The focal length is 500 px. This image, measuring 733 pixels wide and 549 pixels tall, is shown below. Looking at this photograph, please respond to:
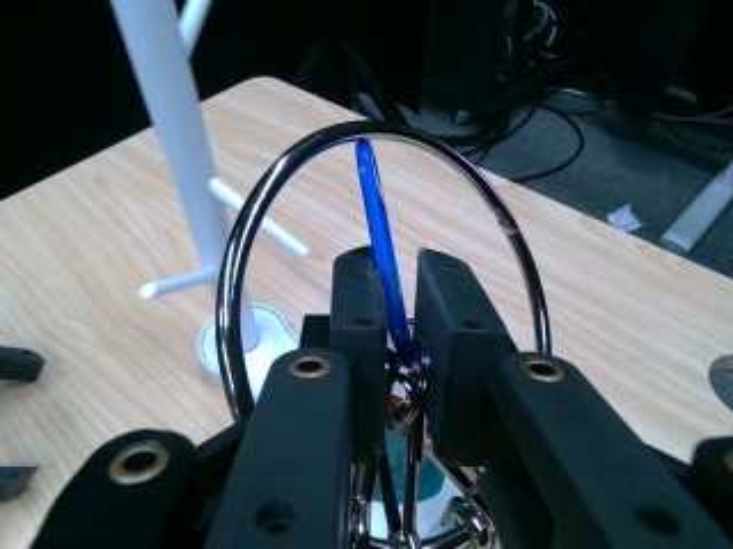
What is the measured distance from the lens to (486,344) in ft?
0.267

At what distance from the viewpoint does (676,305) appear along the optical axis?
343 millimetres

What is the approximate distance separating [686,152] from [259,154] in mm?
1591

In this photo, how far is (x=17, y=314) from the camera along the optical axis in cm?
34.7

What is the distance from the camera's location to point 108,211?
0.421m

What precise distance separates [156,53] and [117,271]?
9.50 inches

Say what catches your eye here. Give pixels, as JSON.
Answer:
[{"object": "shiny metal wire ring", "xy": [250, 218]}, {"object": "thin blue plastic strip", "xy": [376, 236]}]

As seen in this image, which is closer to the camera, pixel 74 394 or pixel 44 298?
pixel 74 394

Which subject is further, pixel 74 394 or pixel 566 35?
pixel 566 35

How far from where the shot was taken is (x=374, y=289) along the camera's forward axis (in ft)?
0.312

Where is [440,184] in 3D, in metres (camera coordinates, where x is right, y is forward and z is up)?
(0.065, 0.435, 0.079)

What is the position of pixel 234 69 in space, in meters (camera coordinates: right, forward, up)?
(-0.330, 1.236, 0.514)

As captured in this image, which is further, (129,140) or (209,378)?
(129,140)

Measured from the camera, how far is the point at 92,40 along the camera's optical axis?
78.7 cm

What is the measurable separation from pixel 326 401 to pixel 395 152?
16.66 inches

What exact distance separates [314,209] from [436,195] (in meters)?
0.104

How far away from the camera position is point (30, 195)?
0.439m

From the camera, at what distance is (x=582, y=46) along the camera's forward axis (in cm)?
169.8
